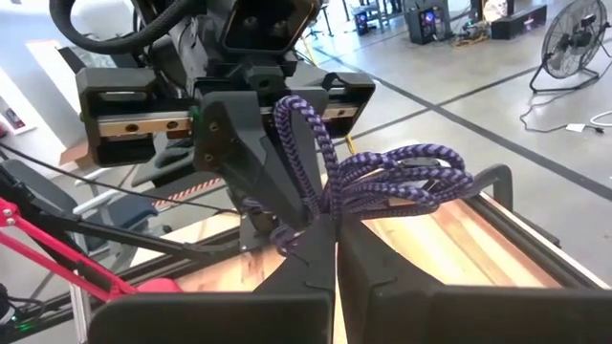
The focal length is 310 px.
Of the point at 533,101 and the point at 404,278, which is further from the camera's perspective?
the point at 533,101

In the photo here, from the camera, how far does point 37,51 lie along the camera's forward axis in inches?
173.74

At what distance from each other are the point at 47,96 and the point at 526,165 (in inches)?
229.66

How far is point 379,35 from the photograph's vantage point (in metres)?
5.844

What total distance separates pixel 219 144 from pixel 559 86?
3079 millimetres

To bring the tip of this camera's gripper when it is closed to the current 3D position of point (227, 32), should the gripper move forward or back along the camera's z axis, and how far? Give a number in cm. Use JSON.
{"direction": "forward", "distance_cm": 5.7}

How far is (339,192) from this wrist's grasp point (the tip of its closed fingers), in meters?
0.012

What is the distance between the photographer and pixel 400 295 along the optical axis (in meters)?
0.056

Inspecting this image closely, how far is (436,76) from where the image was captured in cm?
341.7

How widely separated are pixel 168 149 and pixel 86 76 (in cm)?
102.0

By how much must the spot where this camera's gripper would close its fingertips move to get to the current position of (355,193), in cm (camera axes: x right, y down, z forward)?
(0.9, -1.1, 0.8)

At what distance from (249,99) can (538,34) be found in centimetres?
444.5

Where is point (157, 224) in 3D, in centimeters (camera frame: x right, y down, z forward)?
(-104.8, 35.8, 221.6)

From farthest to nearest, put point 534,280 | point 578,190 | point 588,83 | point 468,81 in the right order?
point 468,81, point 588,83, point 578,190, point 534,280

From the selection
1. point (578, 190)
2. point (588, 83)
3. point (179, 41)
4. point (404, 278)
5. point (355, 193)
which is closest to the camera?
point (404, 278)

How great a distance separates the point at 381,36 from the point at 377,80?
2359mm

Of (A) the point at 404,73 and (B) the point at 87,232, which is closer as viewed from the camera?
(B) the point at 87,232

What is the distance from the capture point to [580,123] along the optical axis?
1.939 m

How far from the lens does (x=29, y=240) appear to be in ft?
1.508

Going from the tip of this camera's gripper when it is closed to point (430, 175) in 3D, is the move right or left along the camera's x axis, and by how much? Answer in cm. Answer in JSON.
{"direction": "right", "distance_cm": 3.4}

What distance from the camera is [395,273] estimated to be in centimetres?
6.5

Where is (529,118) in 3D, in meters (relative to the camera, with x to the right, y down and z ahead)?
(1.590, -0.389, 2.165)

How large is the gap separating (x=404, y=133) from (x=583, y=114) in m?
1.145

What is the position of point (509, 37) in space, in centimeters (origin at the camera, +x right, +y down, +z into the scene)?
(241.2, -160.1, 360.2)

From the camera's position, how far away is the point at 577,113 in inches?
80.02

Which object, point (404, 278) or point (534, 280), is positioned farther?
point (534, 280)

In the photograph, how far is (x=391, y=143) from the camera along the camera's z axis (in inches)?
98.93
